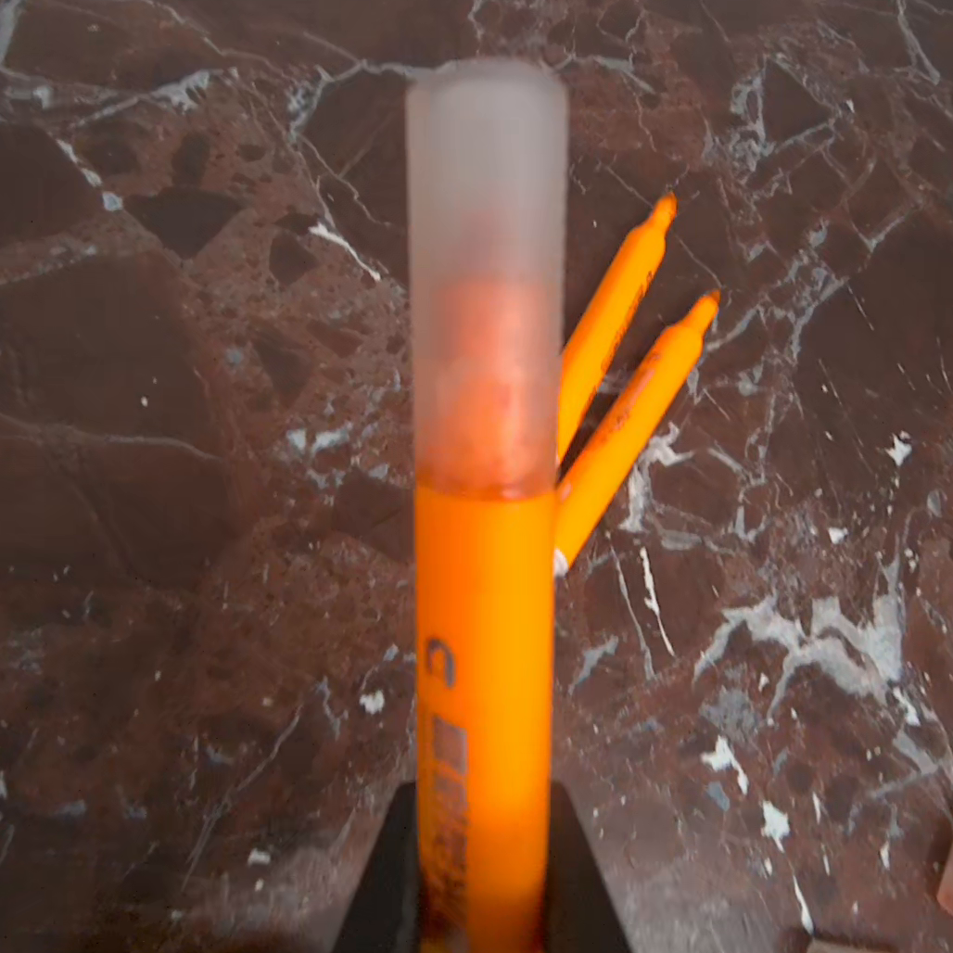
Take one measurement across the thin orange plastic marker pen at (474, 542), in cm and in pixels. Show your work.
Real span ~ 1.4 cm
Endpoints: (415, 542), (551, 542)
Span in the image = 551 - 415 = 136 px
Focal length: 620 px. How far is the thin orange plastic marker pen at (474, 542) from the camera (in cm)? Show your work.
Distance from the camera = focal length * real span / span in the image = 620 * 1.4 / 136 = 6.4 cm
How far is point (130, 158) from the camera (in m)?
0.194
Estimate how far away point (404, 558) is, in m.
0.182
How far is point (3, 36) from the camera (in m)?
0.195
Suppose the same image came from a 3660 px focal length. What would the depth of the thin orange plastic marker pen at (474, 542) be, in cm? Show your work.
Distance from the camera = focal length * real span / span in the image = 3660 * 1.4 / 136 = 37.7 cm
